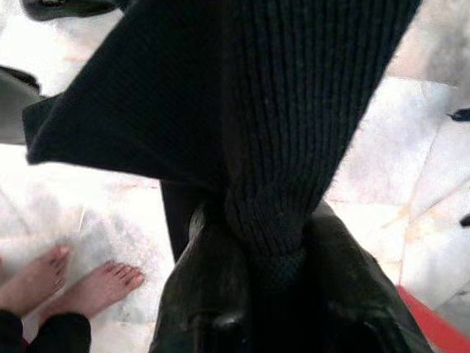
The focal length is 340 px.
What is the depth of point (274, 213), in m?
0.062
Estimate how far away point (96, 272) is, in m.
0.710
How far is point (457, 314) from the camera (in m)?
0.970
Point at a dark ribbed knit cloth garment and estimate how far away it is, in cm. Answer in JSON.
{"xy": [183, 99], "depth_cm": 7.1}
